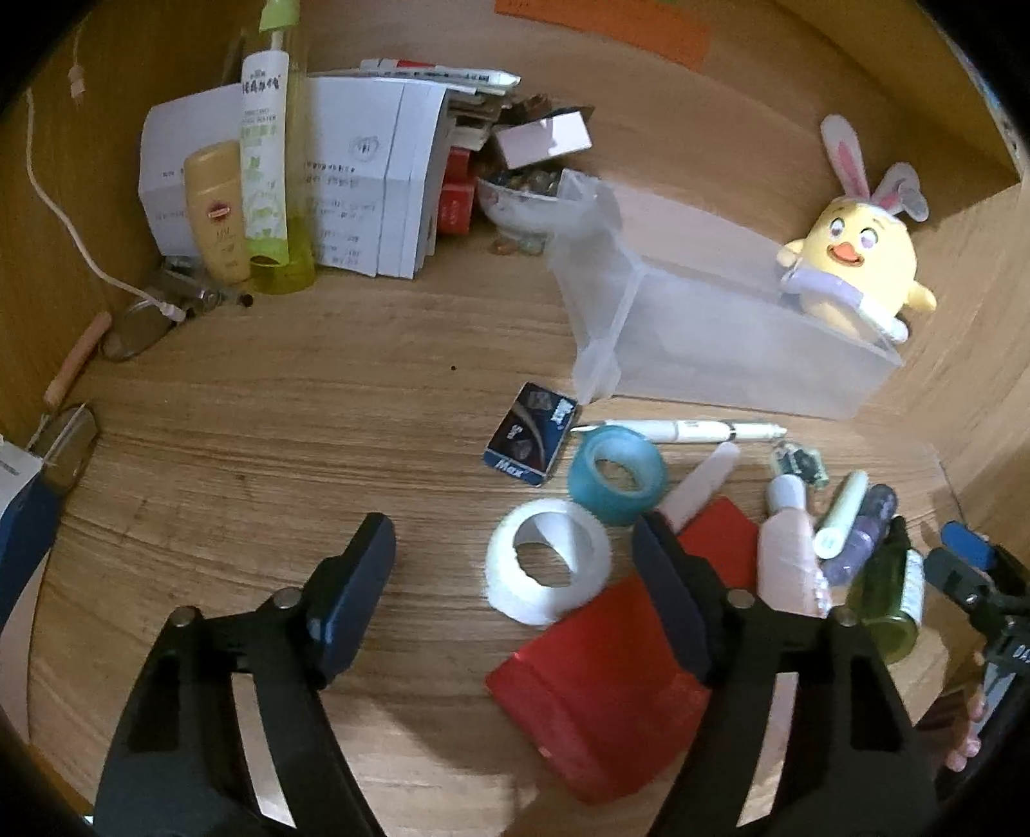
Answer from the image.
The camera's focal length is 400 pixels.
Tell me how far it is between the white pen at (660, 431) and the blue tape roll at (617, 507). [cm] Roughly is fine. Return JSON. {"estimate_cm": 5}
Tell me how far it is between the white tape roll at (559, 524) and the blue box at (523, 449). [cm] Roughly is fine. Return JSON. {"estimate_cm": 4}
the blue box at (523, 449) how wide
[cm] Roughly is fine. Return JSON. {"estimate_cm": 3}
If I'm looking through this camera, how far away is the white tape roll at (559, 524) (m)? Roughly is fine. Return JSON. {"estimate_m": 0.13}
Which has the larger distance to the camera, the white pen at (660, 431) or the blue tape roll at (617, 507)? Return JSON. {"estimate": "white pen"}
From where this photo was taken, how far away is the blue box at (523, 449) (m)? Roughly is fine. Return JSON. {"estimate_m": 0.16}
